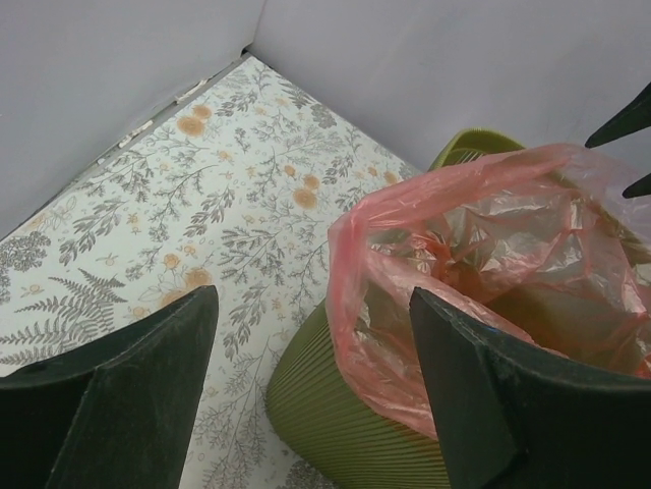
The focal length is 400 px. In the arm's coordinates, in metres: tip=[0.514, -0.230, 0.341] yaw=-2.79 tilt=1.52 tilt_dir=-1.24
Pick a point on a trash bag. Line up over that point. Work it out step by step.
Trash bag: pixel (527, 238)
Going straight down, the gripper lands at: (181, 445)
Error right in the image ≈ 0.167 m
Error up in the image ≈ 0.094 m
Image right, in the arm's axes = (cos(yaw), sin(yaw)) = (cos(-2.79), sin(-2.79)) = (-0.939, -0.344)
Image up, in the arm's axes = (-sin(yaw), cos(yaw)) = (0.344, -0.939)
Move = error right × image right + error up × image up = 0.167 × (-0.939, -0.344) + 0.094 × (0.344, -0.939) = (-0.124, -0.146) m
Target = tip + move = (0.514, -0.230) + (-0.124, -0.146) = (0.390, -0.376) m
Distance to move = √((-0.124)² + (-0.146)²) = 0.192 m
Lined up to begin with (within 0.02 m)? 0.192 ≥ 0.02, so no
